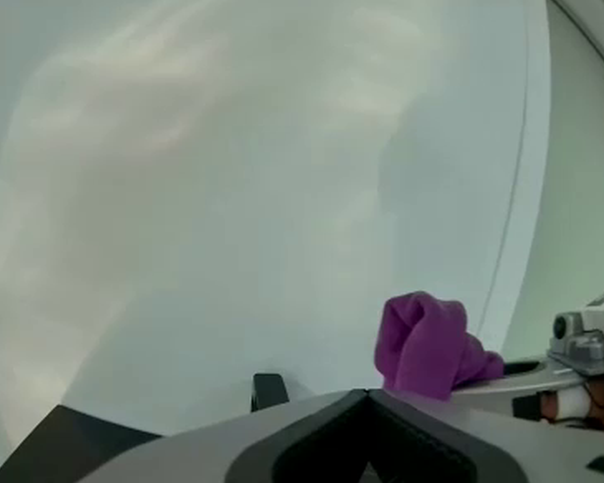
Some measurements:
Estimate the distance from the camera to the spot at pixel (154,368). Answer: 35.4 cm
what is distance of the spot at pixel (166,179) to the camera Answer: 34.6 cm
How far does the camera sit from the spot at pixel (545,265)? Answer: 46.8 cm
